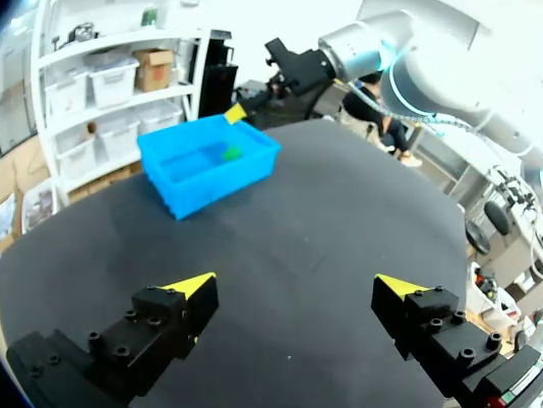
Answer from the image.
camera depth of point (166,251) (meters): 0.267
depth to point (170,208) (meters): 0.308
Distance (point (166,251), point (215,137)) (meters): 0.294
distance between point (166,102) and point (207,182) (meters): 1.549
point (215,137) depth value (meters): 0.466
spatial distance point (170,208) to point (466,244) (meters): 0.754
